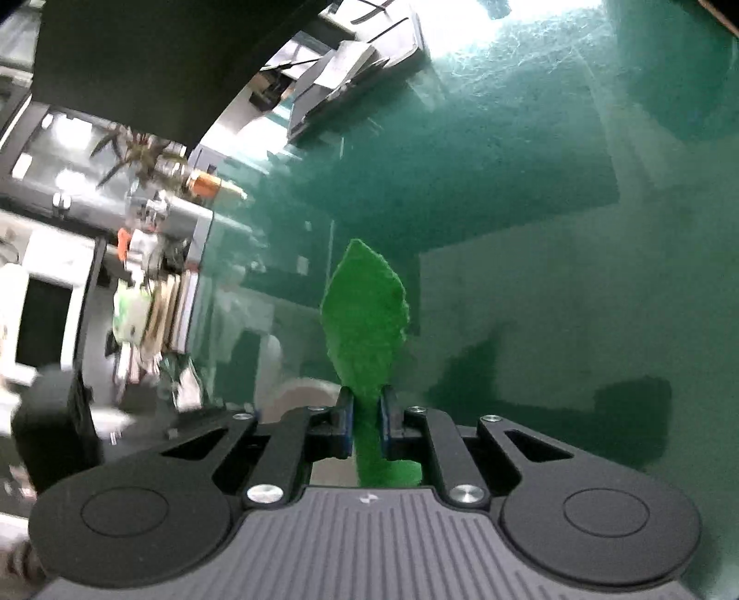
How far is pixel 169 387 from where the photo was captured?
1.830ft

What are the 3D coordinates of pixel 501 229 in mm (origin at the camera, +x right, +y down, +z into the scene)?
(81, -49, 188)

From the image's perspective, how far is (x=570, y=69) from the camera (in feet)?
0.540

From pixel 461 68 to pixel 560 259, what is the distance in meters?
0.204

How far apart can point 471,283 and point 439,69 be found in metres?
0.218

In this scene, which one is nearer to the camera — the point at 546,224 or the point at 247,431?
the point at 247,431

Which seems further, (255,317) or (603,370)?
(255,317)

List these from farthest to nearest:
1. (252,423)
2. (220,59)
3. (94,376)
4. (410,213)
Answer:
1. (94,376)
2. (220,59)
3. (410,213)
4. (252,423)

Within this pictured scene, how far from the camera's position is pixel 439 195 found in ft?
0.747

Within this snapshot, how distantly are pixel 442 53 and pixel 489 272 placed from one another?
242 mm

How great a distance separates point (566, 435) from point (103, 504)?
174mm

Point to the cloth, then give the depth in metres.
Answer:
(367, 319), 0.143 metres

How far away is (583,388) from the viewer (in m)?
0.137

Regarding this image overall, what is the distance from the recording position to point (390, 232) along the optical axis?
253 millimetres

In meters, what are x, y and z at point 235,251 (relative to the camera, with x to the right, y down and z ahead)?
(-0.187, -0.088, 0.467)

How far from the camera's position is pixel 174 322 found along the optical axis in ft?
1.770

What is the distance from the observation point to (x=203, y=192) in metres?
0.625

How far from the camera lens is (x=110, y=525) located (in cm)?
3.7
